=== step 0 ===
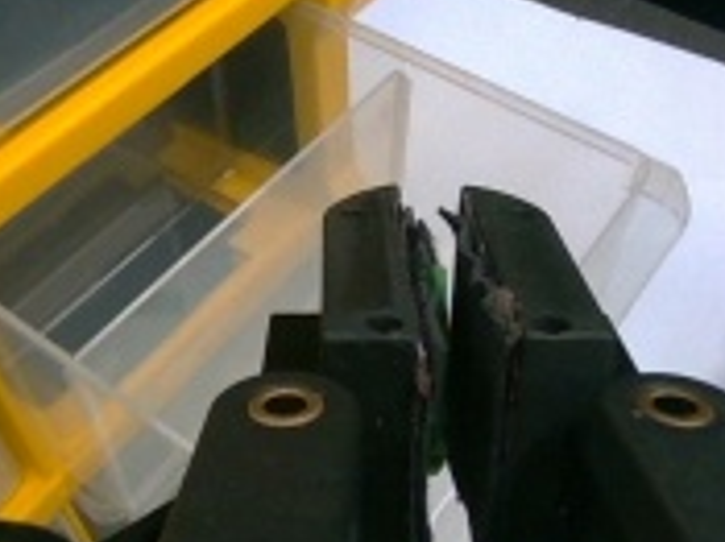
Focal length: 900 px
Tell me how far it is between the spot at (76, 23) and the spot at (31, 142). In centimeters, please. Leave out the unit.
2.7
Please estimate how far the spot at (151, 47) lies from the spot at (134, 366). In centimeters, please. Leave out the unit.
7.3
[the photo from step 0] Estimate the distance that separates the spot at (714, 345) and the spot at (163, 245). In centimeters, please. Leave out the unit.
25.4
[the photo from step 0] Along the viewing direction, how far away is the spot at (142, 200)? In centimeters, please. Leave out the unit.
31.4
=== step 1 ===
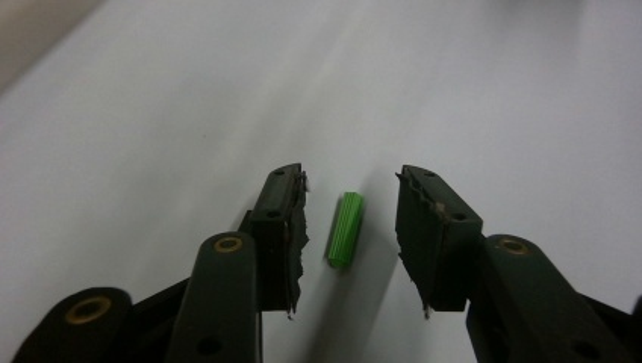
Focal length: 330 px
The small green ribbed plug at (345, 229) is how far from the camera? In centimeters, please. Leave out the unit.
11.0
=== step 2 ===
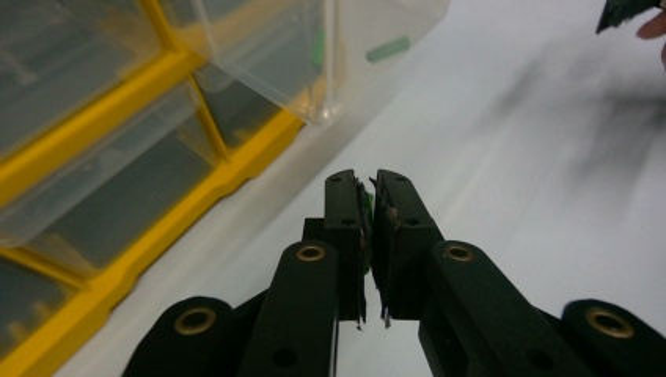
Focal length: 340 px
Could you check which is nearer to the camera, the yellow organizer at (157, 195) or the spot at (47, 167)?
spot at (47, 167)
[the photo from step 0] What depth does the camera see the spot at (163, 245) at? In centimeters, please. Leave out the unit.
29.3
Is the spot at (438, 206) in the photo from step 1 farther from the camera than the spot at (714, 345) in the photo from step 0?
No.
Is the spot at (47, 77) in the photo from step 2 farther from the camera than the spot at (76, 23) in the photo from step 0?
No.
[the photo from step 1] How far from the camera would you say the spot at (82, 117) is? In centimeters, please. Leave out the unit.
12.3
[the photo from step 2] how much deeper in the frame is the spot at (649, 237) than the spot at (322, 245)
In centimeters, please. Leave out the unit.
16.9
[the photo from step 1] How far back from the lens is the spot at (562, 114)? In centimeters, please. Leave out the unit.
14.2
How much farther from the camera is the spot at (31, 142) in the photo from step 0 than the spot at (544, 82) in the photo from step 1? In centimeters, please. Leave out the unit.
3.6
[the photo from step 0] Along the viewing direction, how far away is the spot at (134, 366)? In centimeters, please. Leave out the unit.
19.4
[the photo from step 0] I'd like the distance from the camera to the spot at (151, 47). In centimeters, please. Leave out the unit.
20.6
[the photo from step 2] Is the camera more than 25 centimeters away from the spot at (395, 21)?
No.
